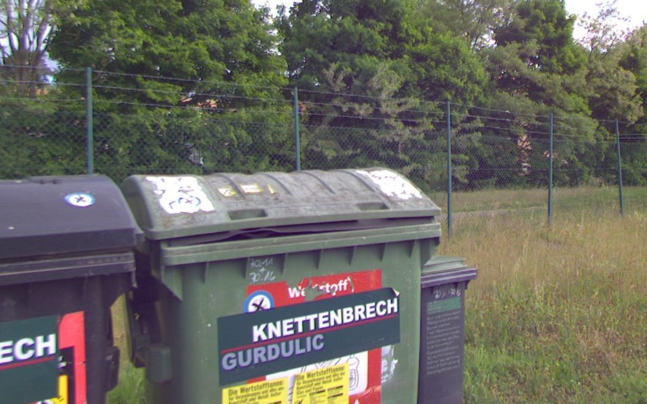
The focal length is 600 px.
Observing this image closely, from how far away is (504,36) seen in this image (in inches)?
1210

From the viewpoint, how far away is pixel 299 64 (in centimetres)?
2413

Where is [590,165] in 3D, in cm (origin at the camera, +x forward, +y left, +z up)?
(3321, -1539, 195)

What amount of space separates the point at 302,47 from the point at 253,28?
13.3 ft

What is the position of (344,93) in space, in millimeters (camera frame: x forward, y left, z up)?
(27928, -1007, 4896)

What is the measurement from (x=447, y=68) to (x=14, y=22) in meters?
16.5

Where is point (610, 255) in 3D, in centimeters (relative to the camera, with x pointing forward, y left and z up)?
(791, -392, -70)

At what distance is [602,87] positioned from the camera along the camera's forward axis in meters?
34.3

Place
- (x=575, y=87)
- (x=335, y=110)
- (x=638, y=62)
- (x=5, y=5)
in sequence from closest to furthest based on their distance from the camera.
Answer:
(x=5, y=5), (x=335, y=110), (x=575, y=87), (x=638, y=62)

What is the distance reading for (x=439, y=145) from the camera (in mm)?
26124

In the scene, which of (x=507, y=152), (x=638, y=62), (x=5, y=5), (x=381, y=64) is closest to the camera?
(x=5, y=5)

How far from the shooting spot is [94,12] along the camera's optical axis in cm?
2059

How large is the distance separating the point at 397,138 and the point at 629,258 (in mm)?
16860

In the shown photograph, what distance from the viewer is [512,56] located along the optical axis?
2772cm

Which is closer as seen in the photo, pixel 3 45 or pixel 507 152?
pixel 3 45

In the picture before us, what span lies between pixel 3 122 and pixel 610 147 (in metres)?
32.1

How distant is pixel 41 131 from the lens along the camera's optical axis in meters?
19.6

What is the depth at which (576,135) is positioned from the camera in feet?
93.6

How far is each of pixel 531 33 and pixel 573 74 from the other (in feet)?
9.98

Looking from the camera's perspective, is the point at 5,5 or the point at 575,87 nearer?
the point at 5,5

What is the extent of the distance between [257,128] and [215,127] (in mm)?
1569

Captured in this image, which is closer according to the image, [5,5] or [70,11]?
[5,5]

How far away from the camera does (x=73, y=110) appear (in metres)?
18.5
